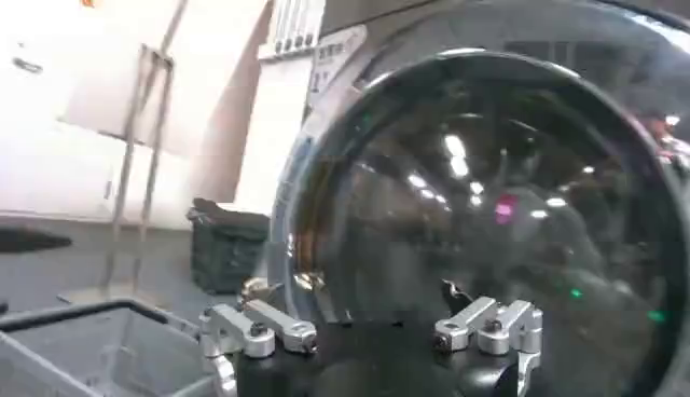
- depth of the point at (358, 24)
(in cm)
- 55.3 centimeters
